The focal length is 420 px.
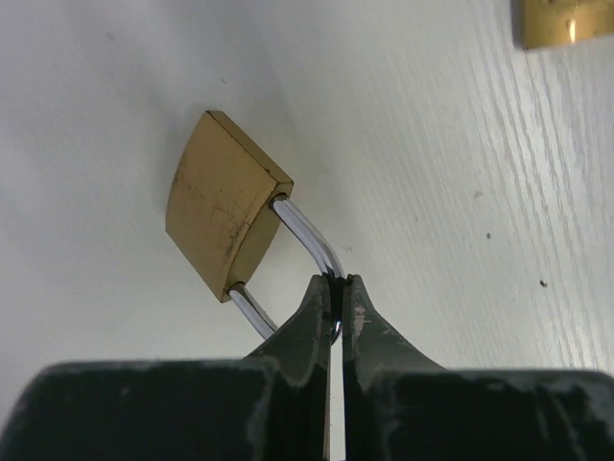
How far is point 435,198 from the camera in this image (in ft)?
0.600

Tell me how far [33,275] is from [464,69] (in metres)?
0.249

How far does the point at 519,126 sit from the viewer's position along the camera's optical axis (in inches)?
6.43

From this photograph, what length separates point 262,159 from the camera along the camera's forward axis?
162 millimetres

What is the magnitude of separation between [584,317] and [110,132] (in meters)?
0.244

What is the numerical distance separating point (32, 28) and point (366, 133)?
14.9cm

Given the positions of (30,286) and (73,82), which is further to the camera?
(30,286)

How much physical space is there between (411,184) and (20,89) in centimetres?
18.3

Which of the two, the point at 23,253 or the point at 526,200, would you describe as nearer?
the point at 526,200

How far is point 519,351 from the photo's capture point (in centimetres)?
20.7

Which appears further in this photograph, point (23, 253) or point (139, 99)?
point (23, 253)

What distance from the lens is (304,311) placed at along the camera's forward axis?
0.109m

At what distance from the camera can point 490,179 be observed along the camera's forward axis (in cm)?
17.4

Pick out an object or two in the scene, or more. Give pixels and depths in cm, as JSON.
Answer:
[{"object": "padlock", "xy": [219, 216], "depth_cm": 16.8}]

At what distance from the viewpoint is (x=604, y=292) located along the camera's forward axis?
0.185m

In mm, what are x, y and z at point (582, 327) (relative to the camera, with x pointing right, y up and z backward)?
(138, -48, -195)

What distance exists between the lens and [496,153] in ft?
0.557

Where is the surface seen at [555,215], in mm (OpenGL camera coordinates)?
(111, 7, -175)
